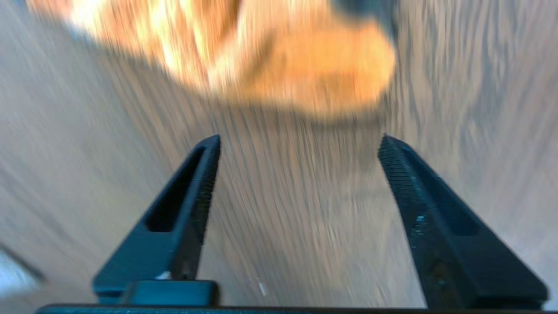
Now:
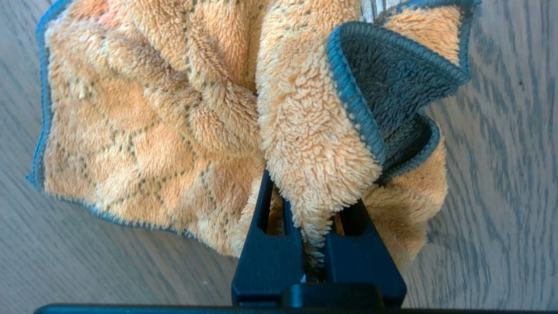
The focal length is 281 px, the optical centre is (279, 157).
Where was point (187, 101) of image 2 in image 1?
out of view
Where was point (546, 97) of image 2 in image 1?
out of view
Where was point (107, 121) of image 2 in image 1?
out of view
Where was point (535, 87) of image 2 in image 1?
out of view
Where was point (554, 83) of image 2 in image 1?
out of view
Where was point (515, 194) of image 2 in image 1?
[436, 84]
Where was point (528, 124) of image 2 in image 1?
[458, 21]
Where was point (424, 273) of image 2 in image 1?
[355, 143]
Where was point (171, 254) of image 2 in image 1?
[150, 97]
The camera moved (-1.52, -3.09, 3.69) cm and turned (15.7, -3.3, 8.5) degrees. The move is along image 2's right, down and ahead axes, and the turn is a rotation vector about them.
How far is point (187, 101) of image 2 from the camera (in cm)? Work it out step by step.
Match in image 1: out of view, so can't triangulate
Depth ≈ 13.0 cm
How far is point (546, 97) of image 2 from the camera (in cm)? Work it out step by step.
Match in image 1: out of view, so can't triangulate
Depth ≈ 12.1 cm
